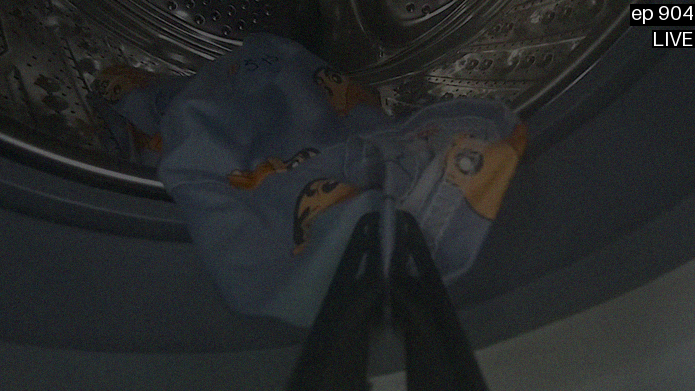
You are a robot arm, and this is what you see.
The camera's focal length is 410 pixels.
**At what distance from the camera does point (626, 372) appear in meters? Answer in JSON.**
{"value_m": 0.144}

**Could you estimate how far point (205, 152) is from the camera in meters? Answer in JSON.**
{"value_m": 0.177}

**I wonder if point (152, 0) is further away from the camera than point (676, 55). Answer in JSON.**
{"value": true}

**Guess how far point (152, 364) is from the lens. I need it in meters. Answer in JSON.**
{"value_m": 0.131}

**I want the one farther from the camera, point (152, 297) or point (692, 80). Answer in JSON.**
{"value": "point (152, 297)"}

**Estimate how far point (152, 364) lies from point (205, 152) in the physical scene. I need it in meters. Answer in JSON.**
{"value_m": 0.081}

